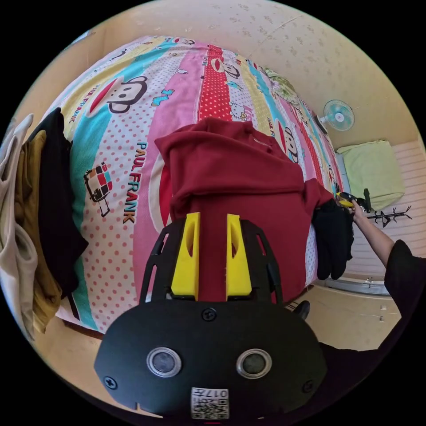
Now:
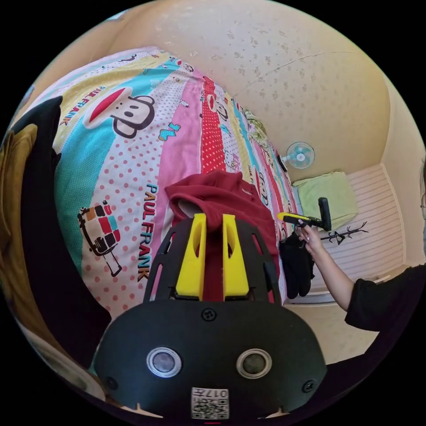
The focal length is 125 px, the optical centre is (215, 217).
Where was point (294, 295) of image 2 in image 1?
[325, 275]
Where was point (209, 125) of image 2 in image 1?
[212, 84]
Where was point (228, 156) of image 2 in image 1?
[236, 108]
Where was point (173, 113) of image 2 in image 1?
[167, 82]
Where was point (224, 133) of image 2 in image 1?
[232, 88]
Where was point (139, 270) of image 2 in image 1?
[125, 213]
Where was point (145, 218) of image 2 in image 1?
[134, 169]
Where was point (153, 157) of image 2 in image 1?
[145, 121]
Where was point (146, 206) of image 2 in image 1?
[136, 161]
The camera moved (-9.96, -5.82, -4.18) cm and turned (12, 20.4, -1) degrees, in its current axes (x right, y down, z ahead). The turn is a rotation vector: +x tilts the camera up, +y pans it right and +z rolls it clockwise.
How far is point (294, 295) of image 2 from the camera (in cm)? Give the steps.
Same point in image 1: (325, 275)
Lens distortion: too large to triangulate
Estimated depth ≈ 53.3 cm
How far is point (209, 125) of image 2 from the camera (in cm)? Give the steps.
Same point in image 1: (212, 84)
Lens distortion: too large to triangulate
Estimated depth ≈ 40.9 cm
